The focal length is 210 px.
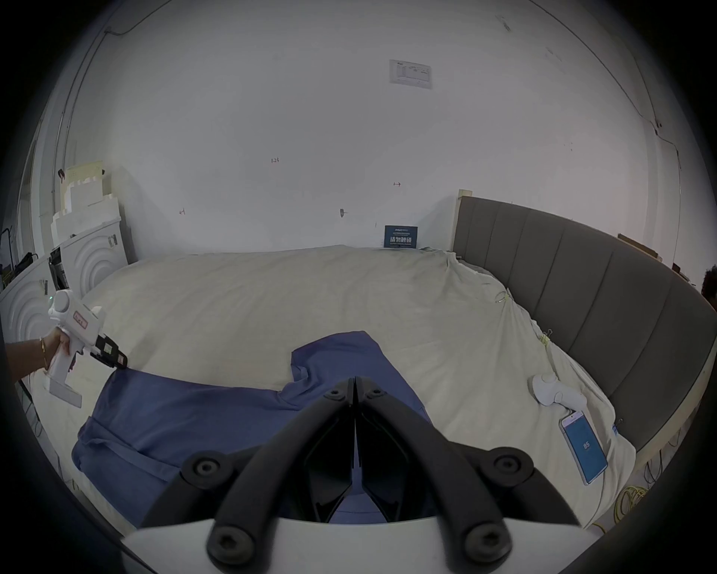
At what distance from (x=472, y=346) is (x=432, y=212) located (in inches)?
32.94

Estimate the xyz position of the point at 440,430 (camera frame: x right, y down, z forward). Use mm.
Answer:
(121, 211, 253)

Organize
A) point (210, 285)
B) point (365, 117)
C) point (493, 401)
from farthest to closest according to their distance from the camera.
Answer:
point (365, 117), point (210, 285), point (493, 401)

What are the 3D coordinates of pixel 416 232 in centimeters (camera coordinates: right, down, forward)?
(30.5, -29.3, 108.1)

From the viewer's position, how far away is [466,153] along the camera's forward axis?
0.89 meters

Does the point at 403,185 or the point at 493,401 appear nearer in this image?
the point at 493,401

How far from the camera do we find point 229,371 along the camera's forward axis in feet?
1.10

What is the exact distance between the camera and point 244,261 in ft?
2.82

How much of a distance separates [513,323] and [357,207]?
2.795 ft

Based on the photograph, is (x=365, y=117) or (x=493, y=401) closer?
(x=493, y=401)

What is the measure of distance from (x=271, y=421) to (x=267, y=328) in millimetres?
237

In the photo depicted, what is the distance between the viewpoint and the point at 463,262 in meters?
0.82

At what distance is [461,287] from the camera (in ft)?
2.06

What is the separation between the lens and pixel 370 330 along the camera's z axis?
461 millimetres

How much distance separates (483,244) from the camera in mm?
729

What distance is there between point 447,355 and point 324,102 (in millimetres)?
1145

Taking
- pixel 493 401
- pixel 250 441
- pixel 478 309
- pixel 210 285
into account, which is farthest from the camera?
pixel 210 285

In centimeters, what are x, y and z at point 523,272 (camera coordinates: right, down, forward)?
(48.8, -4.6, 50.5)

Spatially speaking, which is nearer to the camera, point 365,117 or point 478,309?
point 478,309

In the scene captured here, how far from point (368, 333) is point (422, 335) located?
0.395ft

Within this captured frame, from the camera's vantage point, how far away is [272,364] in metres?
0.36

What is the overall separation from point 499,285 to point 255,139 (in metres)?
1.23

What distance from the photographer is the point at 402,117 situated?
0.81 m
